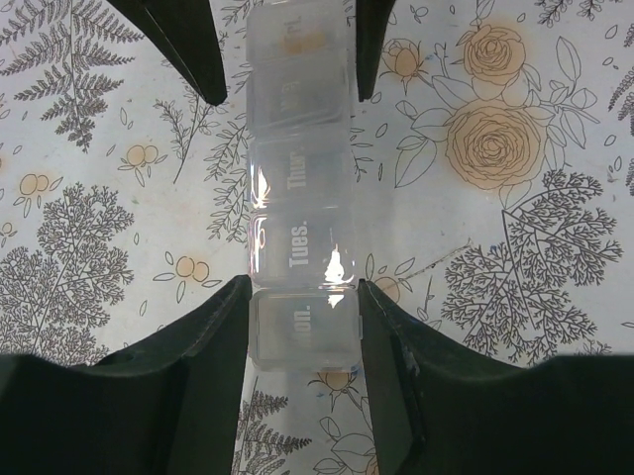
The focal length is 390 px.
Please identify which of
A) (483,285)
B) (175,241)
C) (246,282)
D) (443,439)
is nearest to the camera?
(443,439)

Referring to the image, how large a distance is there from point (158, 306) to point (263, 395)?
62mm

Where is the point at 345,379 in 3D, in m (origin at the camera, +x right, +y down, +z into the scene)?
(0.015, 0.058, 0.163)

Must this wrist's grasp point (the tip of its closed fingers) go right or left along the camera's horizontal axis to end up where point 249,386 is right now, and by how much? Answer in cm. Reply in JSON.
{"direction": "left", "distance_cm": 2.5}

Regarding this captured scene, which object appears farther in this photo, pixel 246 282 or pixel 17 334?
pixel 17 334

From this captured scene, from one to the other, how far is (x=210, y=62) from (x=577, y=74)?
0.496ft

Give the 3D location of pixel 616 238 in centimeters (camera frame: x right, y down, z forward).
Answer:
(12.4, -0.1, 15.4)

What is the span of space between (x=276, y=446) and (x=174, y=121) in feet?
0.51

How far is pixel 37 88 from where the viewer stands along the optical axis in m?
0.20

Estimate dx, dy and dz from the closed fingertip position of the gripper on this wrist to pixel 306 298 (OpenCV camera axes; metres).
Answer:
(0.000, 0.003, -0.006)

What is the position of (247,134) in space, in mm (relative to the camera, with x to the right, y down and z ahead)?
(-29, -49, 179)

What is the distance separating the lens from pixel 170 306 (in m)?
0.18

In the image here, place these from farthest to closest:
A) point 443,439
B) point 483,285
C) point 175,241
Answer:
point 175,241 > point 483,285 > point 443,439

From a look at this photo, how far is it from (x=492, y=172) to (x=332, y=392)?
115 mm

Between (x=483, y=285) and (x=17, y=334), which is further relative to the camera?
(x=17, y=334)

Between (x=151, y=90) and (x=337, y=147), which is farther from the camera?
(x=151, y=90)

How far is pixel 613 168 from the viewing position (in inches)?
6.19

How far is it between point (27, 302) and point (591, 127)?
0.882ft

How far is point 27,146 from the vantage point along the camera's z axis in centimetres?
19.7

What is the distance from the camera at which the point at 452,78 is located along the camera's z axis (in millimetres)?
170

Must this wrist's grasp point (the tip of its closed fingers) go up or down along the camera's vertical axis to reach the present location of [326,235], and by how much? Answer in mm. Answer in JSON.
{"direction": "up", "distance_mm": 20}

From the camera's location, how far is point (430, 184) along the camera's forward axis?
167mm

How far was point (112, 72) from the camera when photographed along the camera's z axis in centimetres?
19.5

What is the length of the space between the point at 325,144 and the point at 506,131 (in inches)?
3.11

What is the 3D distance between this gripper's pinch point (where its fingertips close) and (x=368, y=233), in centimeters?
3.9

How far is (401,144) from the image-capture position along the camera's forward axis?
0.17m

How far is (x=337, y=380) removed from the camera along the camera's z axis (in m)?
0.16
